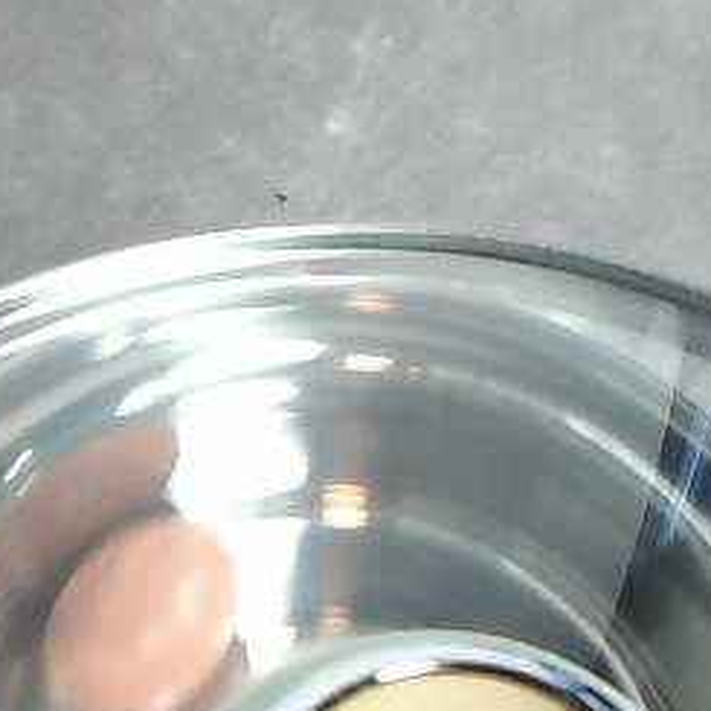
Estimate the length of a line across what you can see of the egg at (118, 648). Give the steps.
Actual span ≈ 4.4 cm
Edge pixels: (59, 708), (221, 546)
Apparent span = √((221 - 59)² + (708 - 546)²) = 229 px
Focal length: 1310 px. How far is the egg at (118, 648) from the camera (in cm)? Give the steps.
Depth = focal length · actual span / apparent span = 1310 · 4.4 / 229 = 25.2 cm
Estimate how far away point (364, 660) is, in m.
0.12
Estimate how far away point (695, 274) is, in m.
0.49
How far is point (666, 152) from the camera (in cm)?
51.3
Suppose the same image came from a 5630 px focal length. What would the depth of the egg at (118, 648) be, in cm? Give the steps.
Depth = focal length · actual span / apparent span = 5630 · 4.4 / 229 = 108.2 cm
